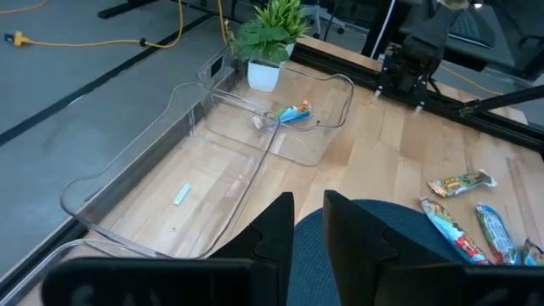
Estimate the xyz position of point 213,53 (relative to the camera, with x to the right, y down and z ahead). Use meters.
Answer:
(-0.526, -0.892, 2.380)

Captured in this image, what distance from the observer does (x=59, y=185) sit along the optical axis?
1.342 meters

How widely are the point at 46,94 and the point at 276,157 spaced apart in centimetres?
194.0

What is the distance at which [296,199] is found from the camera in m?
0.450

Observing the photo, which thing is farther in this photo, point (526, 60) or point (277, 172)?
point (526, 60)

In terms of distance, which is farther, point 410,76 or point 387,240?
point 410,76

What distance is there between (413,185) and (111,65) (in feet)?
7.344

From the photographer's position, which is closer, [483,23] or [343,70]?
[343,70]

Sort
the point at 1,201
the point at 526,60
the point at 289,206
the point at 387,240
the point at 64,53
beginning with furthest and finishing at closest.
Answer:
the point at 526,60, the point at 64,53, the point at 1,201, the point at 289,206, the point at 387,240

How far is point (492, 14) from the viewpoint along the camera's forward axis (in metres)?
1.104

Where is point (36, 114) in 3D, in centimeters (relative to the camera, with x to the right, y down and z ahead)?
(-140.9, -24.7, 161.0)

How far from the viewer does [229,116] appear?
0.556 meters

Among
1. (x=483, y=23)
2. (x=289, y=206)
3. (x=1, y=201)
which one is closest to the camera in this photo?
(x=289, y=206)

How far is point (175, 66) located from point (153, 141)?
1.924m

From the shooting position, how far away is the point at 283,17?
24.43 inches

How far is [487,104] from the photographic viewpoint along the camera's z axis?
0.632 m

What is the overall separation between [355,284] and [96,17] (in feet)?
10.404

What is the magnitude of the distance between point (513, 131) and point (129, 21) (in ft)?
9.564

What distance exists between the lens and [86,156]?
147.6 centimetres

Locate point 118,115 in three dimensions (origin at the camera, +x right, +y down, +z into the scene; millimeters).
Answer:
(-976, -256, 1713)

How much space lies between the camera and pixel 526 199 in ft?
1.767

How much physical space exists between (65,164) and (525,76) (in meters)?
4.381

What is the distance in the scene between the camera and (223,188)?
441 mm
